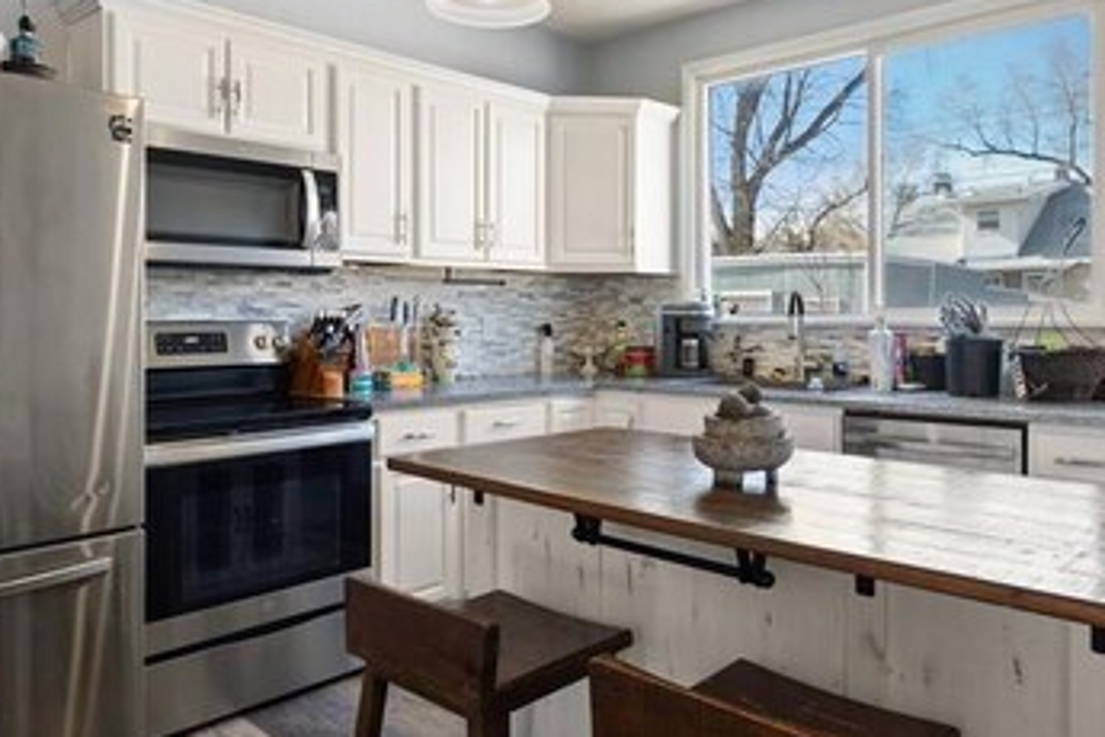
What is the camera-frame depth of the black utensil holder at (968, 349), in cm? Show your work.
Opposite edges: (970, 300), (974, 397)
True size across the line of sight ≈ 34.7 cm
Size in pixels = √((974 − 970)² + (397 − 300)²) = 97 px
Focal length ≈ 870 px
Depth = focal length × true size / size in pixels = 870 × 34.7 / 97 = 311.2 cm
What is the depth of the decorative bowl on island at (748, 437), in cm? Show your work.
Opposite edges: (712, 409), (774, 491)
True size across the line of sight ≈ 19.7 cm
Size in pixels = √((774 − 712)² + (491 − 409)²) = 103 px
Depth = focal length × true size / size in pixels = 870 × 19.7 / 103 = 166.4 cm
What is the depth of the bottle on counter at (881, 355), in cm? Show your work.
Opposite edges: (883, 317), (883, 392)
True size across the line of sight ≈ 29.4 cm
Size in pixels = 392 − 317 = 75 px
Depth = focal length × true size / size in pixels = 870 × 29.4 / 75 = 341.0 cm
